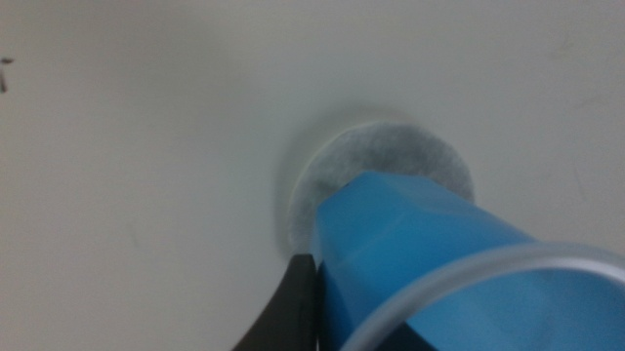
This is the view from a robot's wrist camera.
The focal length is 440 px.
How far from the spot at pixel (354, 142) is the cup at (420, 254)?
A) 8 mm
B) 31 mm
C) 62 mm
D) 16 mm
C
How far from the spot at pixel (177, 205) is the mat at (392, 160)?
A) 52 mm
B) 417 mm
C) 209 mm
D) 104 mm
D
How far from the spot at pixel (128, 160) is the spot at pixel (58, 149)?
A) 98 mm
B) 27 mm
C) 52 mm
D) 14 mm
B
How far from the spot at pixel (373, 274) is the spot at pixel (461, 74)?
A) 114 mm
B) 180 mm
A
How far does the mat at (392, 160) lie from the point of view of this shot?
A) 220 mm
B) 326 mm
C) 714 mm
D) 482 mm
A
